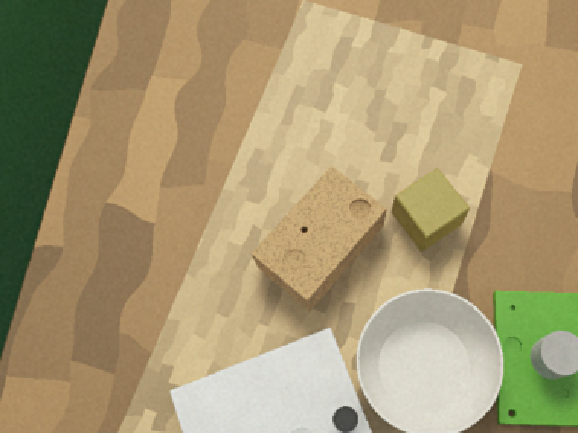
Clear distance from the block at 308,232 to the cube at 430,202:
1.5 centimetres
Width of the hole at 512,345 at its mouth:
1.8 centimetres
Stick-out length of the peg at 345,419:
1.4 centimetres
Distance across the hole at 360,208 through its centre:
2.1 centimetres
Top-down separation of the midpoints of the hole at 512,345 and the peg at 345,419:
17.8 centimetres
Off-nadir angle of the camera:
20 degrees
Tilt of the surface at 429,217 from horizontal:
0 degrees
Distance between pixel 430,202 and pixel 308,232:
12.3 centimetres
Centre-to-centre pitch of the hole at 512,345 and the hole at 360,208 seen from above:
19.7 centimetres
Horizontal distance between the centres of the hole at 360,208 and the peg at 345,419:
19.8 centimetres
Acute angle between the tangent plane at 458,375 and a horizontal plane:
0 degrees
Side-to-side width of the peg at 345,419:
2.4 centimetres
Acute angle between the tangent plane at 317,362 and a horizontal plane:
0 degrees
